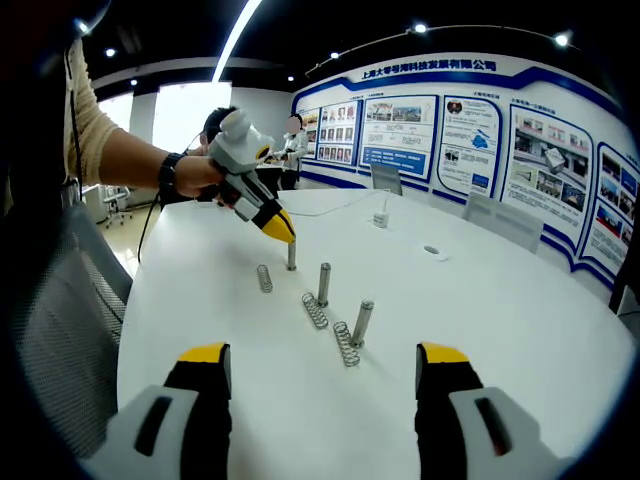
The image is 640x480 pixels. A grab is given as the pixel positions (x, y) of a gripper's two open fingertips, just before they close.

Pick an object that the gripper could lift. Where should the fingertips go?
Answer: [[352, 315], [372, 336]]

